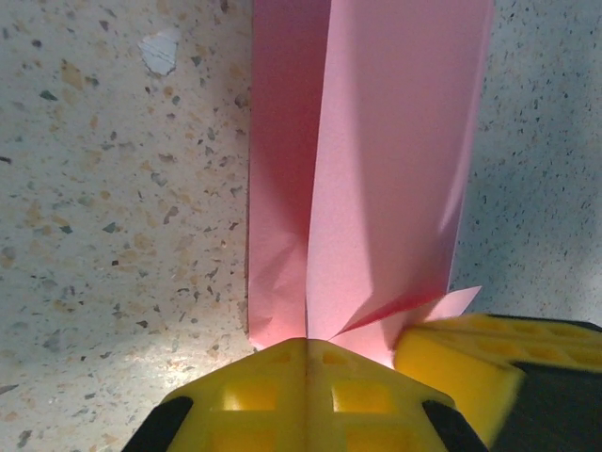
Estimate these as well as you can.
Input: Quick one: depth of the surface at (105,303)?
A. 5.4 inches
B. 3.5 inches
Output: B
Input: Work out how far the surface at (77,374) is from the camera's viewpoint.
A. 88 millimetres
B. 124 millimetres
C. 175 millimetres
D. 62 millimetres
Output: A
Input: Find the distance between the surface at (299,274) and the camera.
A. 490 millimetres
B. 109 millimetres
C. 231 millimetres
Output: B
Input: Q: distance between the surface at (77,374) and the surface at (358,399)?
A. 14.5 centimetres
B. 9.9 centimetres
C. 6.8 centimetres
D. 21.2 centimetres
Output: C
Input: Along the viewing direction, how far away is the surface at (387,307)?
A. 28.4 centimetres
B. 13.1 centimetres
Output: B
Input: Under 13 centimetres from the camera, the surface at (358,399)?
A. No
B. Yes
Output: B
